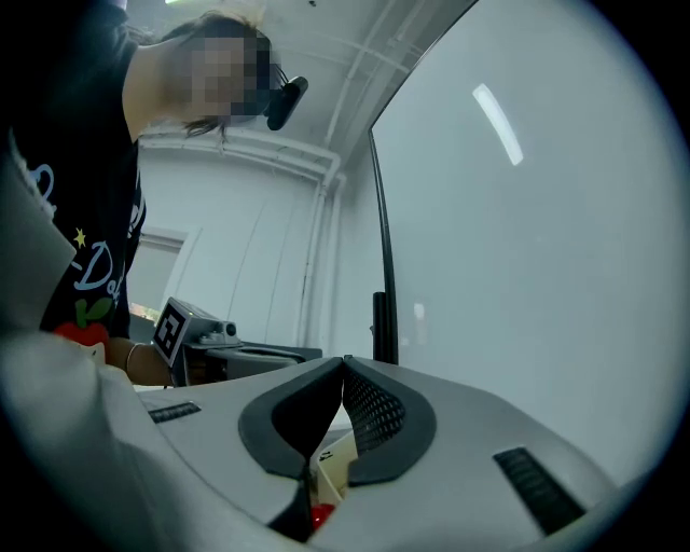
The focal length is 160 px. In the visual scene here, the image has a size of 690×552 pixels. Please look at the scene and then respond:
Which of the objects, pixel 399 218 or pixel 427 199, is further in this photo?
pixel 399 218

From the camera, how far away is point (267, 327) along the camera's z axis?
1.102 metres

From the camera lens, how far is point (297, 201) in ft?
5.086

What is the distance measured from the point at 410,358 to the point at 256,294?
4.039ft

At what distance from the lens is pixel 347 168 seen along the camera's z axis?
6.666 feet

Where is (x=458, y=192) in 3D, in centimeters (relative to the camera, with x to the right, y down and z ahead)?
(12.3, -9.2, 14.7)

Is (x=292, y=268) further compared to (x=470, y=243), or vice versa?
(x=292, y=268)

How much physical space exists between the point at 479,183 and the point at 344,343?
129.3cm

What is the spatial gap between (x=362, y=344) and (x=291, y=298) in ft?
2.103

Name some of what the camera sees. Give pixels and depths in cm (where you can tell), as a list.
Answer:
- whiteboard [527,215]
- post [381,322]: 21.2 cm
- tray [336,463]

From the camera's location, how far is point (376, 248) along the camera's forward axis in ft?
3.916

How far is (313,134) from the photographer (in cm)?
169.9

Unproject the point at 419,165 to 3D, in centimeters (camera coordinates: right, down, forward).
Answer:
(11.2, -16.9, 20.8)

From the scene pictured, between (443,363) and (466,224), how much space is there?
13.7 cm

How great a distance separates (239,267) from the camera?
1.151 metres

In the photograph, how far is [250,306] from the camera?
110.0 cm

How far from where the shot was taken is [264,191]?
1.448 meters

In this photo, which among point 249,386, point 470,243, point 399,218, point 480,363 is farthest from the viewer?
point 399,218
